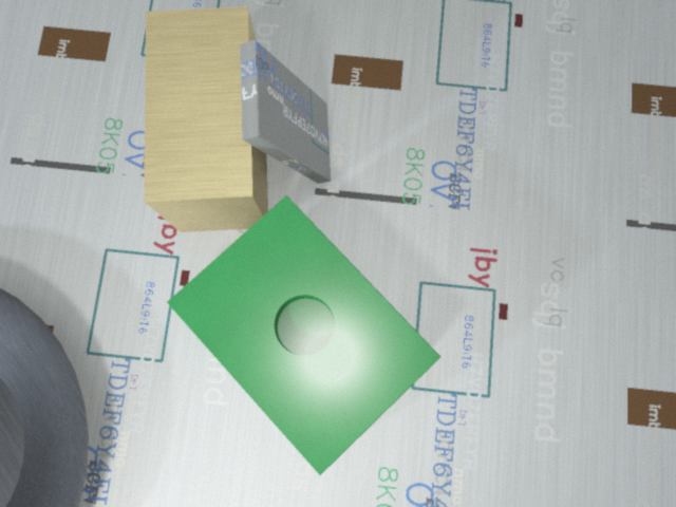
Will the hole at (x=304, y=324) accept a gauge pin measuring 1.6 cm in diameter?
Yes
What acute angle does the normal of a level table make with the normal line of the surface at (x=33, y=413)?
About 24°
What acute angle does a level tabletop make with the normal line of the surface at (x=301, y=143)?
About 24°
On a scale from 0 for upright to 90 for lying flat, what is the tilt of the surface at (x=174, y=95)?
About 90°
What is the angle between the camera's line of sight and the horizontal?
About 79°
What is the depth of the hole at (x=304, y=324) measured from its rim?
About 1.6 cm
